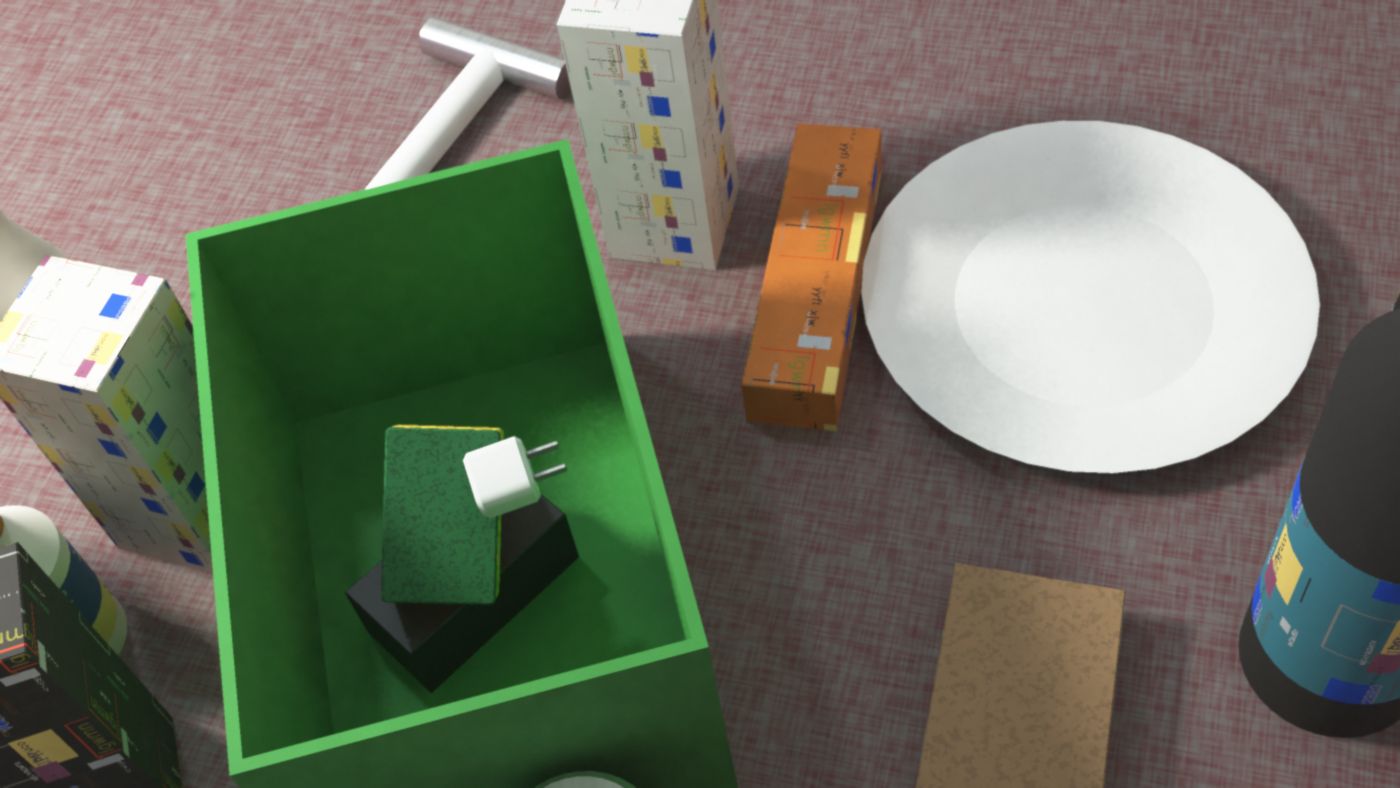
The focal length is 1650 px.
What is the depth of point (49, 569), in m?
0.823
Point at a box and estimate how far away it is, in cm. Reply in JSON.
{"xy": [654, 125], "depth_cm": 91.2}
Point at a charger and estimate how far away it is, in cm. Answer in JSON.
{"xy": [506, 475], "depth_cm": 78.6}
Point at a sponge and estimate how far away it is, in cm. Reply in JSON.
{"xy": [436, 519], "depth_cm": 81.0}
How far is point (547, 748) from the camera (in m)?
0.716
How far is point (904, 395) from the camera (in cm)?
94.3
